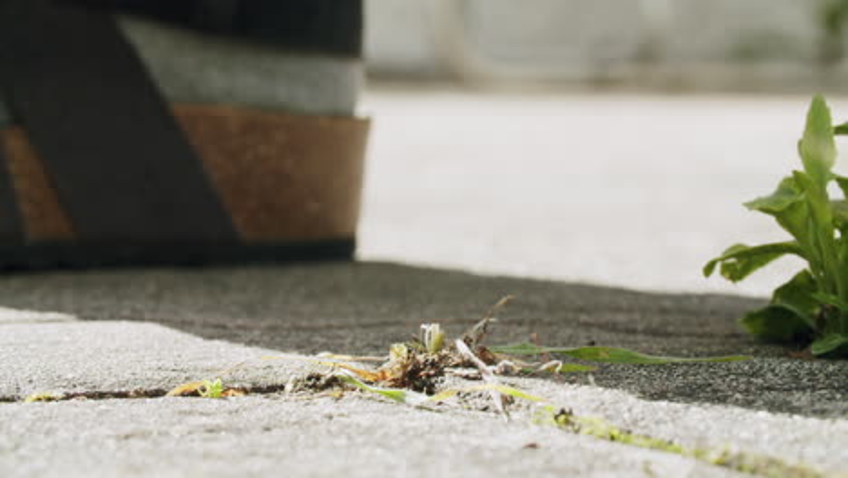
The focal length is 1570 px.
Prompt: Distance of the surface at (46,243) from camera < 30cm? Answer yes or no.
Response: no

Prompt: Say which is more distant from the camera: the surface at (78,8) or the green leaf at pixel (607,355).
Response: the surface at (78,8)

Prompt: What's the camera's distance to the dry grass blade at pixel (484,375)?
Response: 26.1cm

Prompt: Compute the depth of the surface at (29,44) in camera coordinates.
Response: 40.8cm

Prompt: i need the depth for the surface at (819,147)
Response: 28.6cm

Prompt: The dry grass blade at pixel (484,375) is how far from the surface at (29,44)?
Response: 19.9cm

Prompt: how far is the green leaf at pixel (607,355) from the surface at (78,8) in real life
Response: 19.9cm

